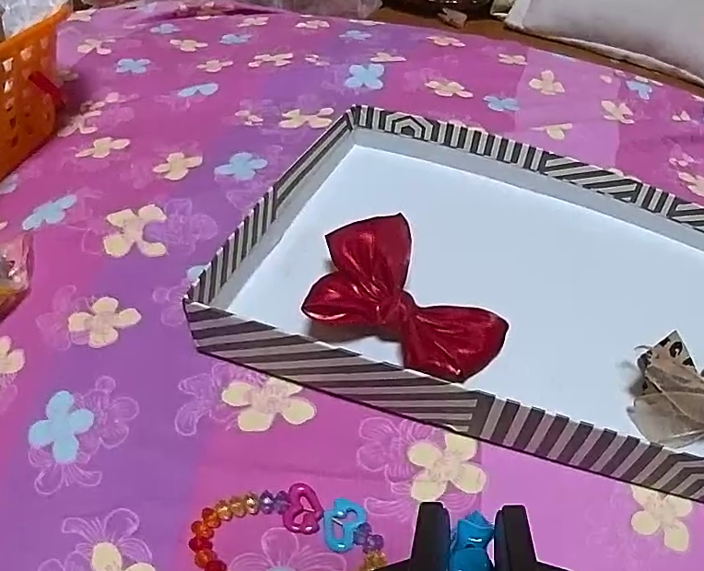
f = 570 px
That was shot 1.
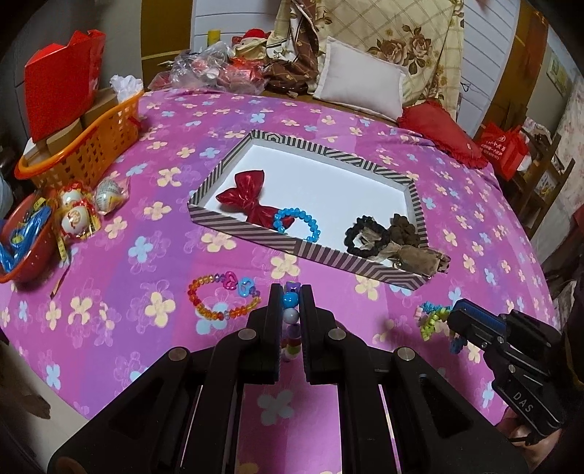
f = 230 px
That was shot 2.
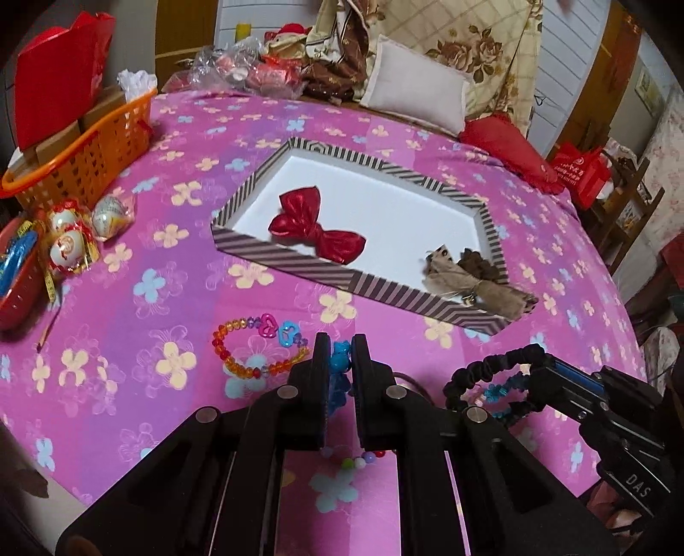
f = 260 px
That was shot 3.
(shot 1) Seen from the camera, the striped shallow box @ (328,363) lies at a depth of 25.2 centimetres.
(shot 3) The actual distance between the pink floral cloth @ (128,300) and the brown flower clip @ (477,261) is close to 39.8 centimetres.
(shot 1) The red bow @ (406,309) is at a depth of 28.3 centimetres.
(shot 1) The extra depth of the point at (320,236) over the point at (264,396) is 8.4 centimetres.
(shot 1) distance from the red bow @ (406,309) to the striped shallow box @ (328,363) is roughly 5.4 centimetres
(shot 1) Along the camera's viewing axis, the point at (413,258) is 34.3 centimetres out.
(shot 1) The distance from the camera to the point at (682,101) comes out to 58.9 centimetres.
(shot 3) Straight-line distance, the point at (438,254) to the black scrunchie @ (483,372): 17.6 centimetres.
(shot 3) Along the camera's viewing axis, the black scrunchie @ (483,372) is 13.5 centimetres out.
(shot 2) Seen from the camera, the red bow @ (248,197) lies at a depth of 30.3 centimetres.
